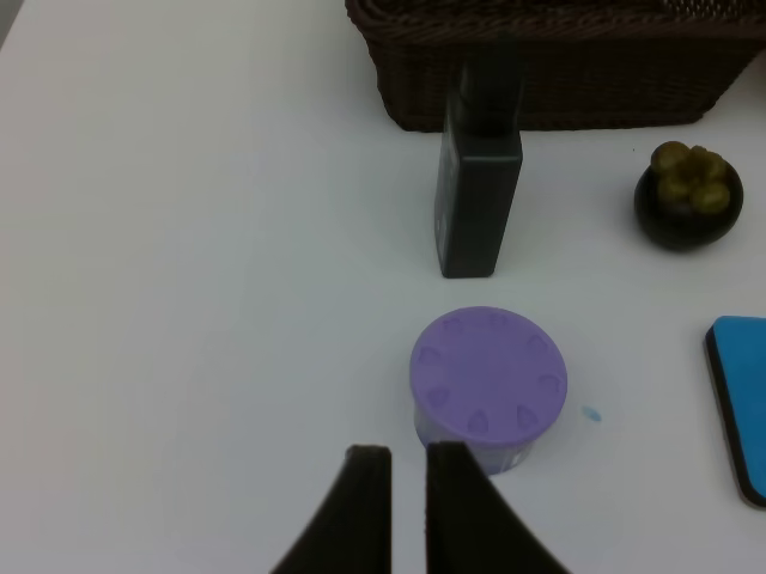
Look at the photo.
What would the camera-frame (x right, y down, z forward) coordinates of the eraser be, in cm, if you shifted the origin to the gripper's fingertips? (18.4, 2.6, 26.8)
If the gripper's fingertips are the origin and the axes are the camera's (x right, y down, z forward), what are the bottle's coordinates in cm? (4.5, -8.3, 25.9)
